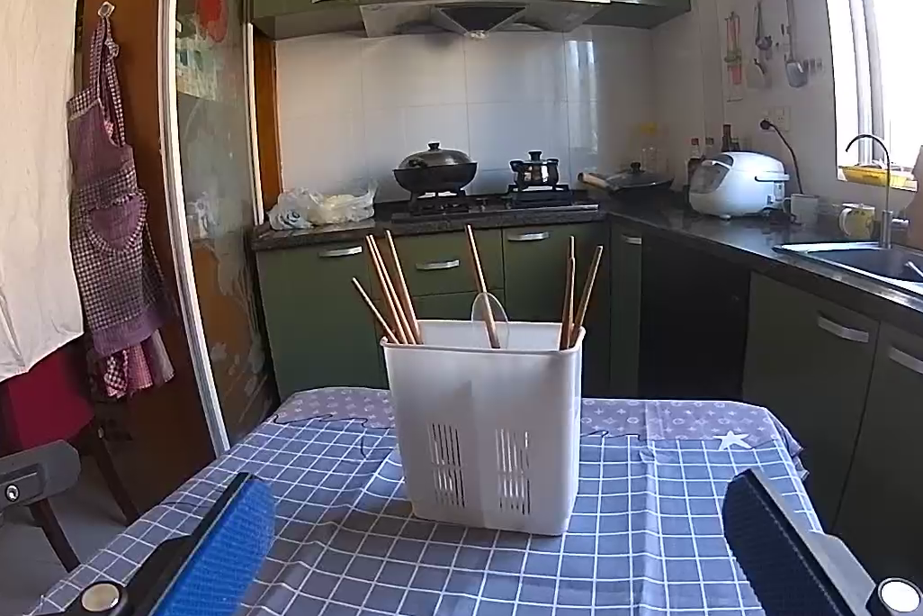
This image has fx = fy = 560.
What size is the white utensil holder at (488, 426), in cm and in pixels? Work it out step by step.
Real size ~ 16.0 cm
Opposite edges: (475, 525), (484, 325)
Size in pixels = sqrt((484 - 475)**2 + (525 - 325)**2) = 200 px
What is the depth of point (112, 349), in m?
1.17
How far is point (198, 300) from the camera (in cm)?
134.1
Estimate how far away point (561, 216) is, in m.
1.92
